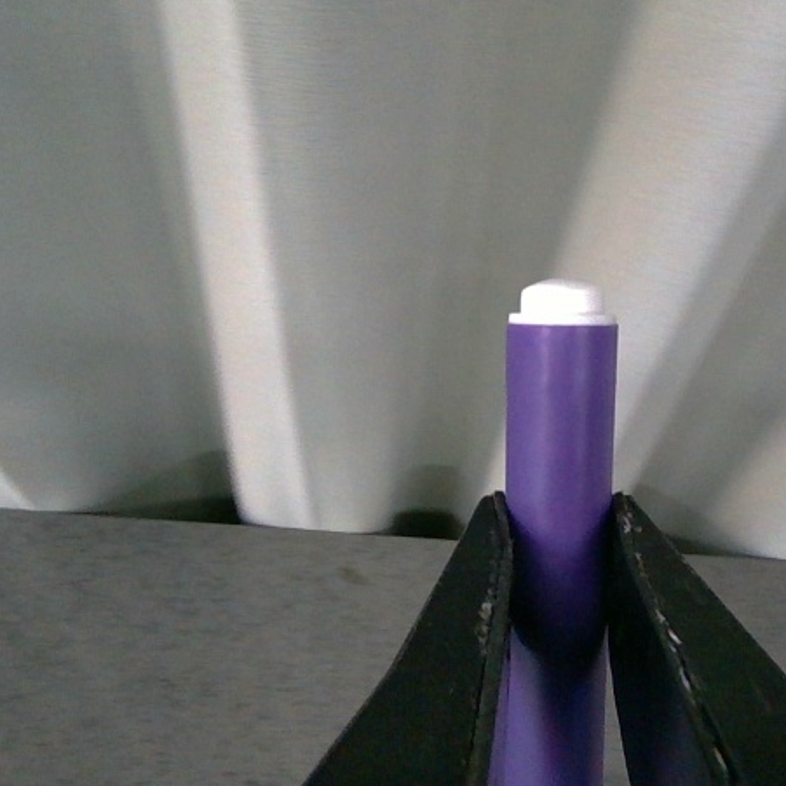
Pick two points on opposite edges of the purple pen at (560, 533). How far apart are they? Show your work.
Actual size ≈ 1.2 cm
Edge pixels: (513, 532), (604, 535)
Size in the image = √((604 − 513)² + (535 − 532)²) = 91 px
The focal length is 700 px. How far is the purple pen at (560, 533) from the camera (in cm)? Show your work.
Distance = focal length × actual size ÷ size in the image = 700 × 1.2 ÷ 91 = 9.2 cm
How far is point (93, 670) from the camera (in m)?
0.322
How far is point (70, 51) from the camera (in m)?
0.227
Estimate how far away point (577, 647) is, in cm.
8.9
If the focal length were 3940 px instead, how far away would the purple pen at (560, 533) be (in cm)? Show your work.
Distance = focal length × actual size ÷ size in the image = 3940 × 1.2 ÷ 91 = 52.0 cm
